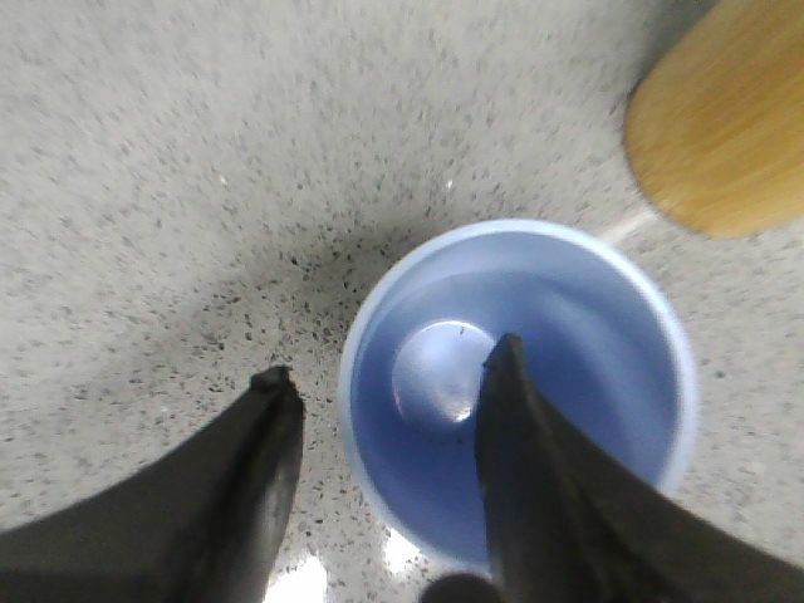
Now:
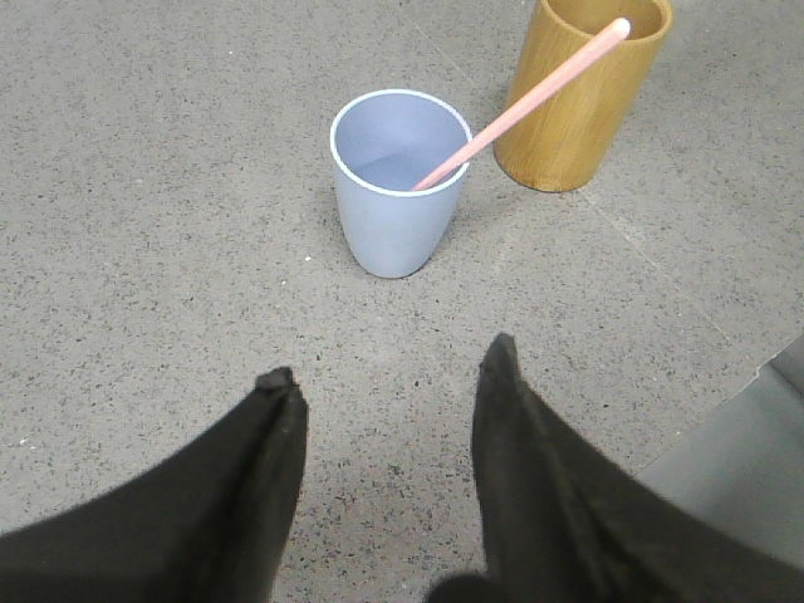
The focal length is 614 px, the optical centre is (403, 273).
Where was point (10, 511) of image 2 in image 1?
out of view
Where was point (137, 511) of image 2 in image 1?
on the gripper
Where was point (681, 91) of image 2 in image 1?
out of view
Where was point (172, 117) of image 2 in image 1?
[9, 106]
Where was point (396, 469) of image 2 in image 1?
out of view
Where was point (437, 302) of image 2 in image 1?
hidden
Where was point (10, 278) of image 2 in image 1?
out of view
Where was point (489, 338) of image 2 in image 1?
hidden
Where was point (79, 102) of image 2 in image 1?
out of view
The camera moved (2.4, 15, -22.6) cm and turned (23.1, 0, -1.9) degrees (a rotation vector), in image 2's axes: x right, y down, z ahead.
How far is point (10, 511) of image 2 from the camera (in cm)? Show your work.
Match in image 1: out of view, so can't triangulate
Depth by eye: about 32.0 cm
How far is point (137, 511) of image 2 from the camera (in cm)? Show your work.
Match in image 1: it moves with the camera, so can't triangulate
Depth by eye: about 7.0 cm
